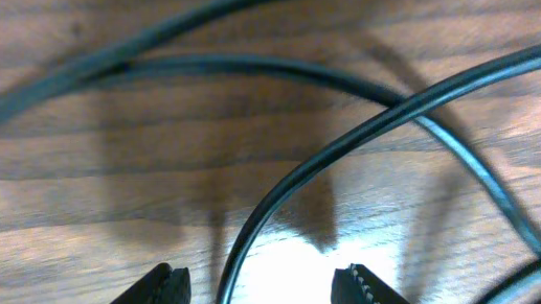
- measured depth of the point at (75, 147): 98 mm.
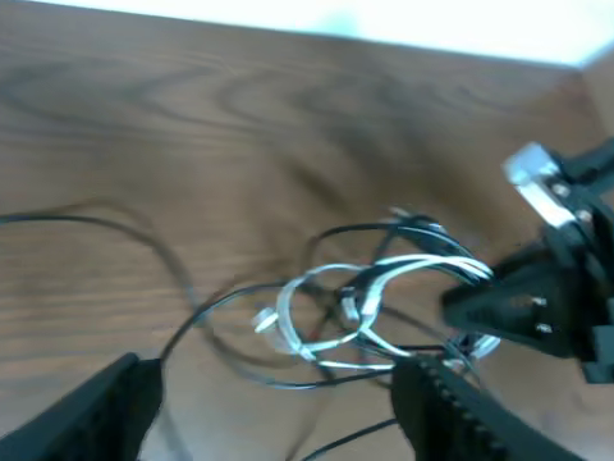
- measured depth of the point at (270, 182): 445 mm.
